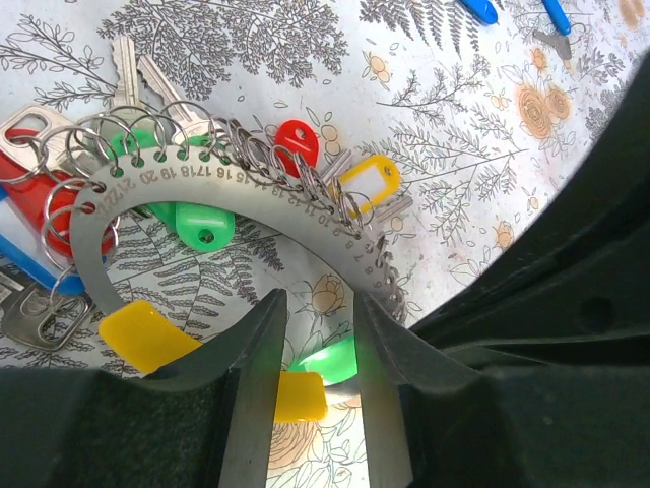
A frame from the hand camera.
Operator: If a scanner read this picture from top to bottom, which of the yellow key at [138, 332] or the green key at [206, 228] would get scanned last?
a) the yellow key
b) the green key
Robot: a
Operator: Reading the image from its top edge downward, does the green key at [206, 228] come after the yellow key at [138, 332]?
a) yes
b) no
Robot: b
